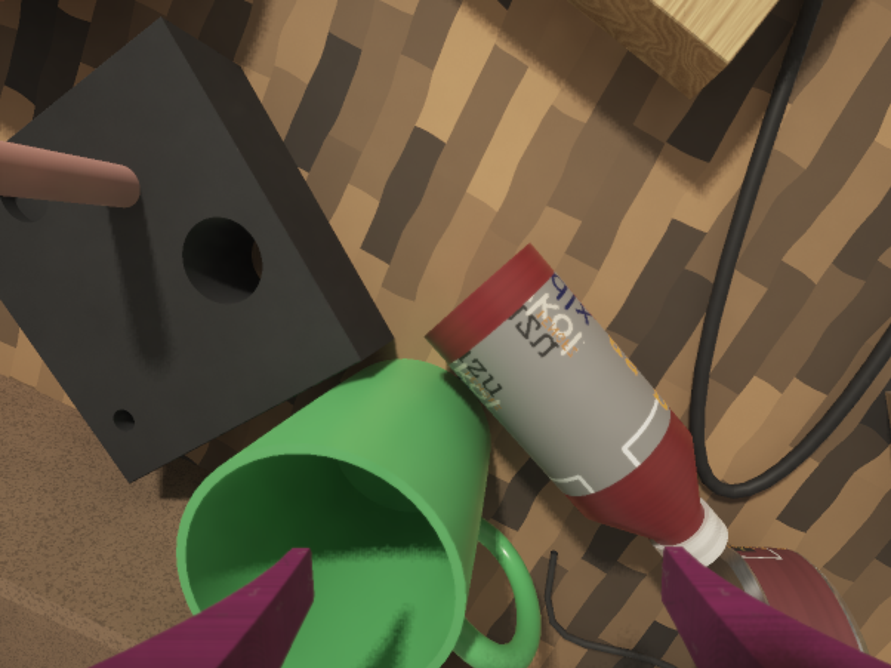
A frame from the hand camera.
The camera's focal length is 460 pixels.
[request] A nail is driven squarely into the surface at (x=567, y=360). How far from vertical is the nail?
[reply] 25 deg.
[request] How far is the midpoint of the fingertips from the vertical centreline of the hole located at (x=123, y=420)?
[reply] 16.7 centimetres.
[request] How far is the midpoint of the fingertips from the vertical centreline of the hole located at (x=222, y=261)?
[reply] 13.1 centimetres.
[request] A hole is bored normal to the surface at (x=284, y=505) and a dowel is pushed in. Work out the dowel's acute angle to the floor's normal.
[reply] 89 deg.
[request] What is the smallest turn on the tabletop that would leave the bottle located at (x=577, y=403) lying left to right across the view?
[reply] 48 deg.
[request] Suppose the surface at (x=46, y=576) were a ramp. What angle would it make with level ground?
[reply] 90 deg.
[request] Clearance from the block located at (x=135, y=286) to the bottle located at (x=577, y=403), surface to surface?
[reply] 2.4 centimetres.
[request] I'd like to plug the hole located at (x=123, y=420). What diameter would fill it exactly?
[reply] 1.0 centimetres.
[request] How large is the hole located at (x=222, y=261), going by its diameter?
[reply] 3.4 centimetres.
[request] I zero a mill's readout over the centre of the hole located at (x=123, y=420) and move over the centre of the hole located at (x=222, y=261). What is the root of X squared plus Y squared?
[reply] 8.8 centimetres.
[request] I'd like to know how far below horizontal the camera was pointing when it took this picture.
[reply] 75 deg.
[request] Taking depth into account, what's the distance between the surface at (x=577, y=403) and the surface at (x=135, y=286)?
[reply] 18.2 centimetres.
